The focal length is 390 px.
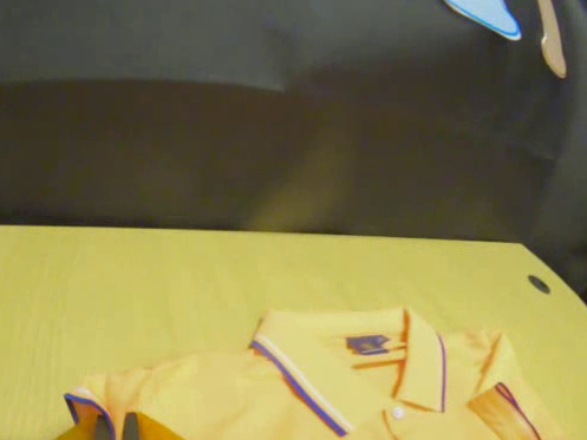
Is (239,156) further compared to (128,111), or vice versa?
(239,156)

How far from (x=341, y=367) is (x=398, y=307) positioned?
0.484ft

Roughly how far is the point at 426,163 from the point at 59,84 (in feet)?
1.554

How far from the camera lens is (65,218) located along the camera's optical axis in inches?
14.29

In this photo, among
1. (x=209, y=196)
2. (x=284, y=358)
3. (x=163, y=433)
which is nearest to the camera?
(x=163, y=433)

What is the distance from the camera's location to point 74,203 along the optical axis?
1.180ft

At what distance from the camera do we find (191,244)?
1.286 feet

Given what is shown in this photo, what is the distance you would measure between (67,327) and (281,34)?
0.386m

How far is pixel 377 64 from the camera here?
1.400 feet

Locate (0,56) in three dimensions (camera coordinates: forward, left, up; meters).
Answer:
(0.260, 0.261, 0.202)

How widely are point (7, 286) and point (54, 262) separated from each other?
57 millimetres

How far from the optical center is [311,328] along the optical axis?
0.301 metres

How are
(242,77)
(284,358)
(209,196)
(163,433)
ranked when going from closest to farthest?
(163,433)
(284,358)
(242,77)
(209,196)

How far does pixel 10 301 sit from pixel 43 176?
172 mm

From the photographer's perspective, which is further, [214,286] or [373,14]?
[373,14]

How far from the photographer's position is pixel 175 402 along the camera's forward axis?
0.194 m

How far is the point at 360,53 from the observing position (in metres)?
0.415

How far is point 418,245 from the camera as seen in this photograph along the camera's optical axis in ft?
1.811

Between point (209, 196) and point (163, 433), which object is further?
point (209, 196)

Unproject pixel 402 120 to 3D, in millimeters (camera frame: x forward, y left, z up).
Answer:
(473, -155, 142)

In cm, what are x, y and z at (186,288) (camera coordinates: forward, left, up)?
(31.8, 9.3, -6.9)

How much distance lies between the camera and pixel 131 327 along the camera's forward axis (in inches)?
9.94

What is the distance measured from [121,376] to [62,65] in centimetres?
32.8
